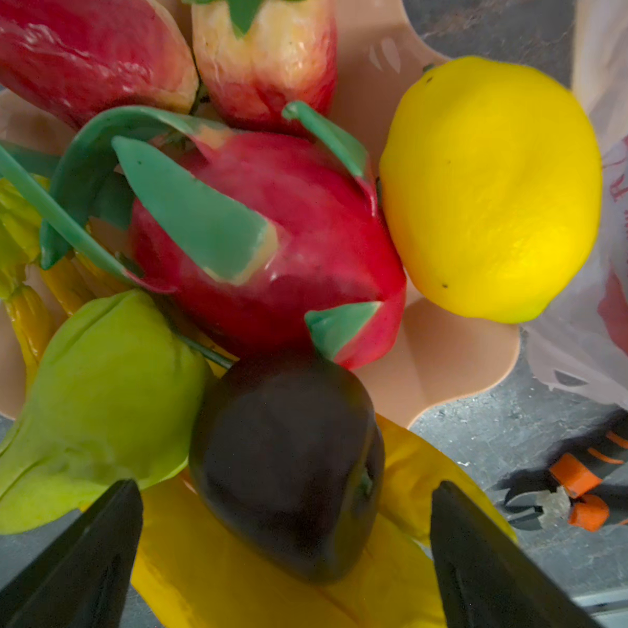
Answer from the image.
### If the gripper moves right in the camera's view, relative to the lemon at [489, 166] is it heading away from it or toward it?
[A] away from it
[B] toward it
[B]

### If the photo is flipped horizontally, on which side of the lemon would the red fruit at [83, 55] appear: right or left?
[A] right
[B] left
[A]

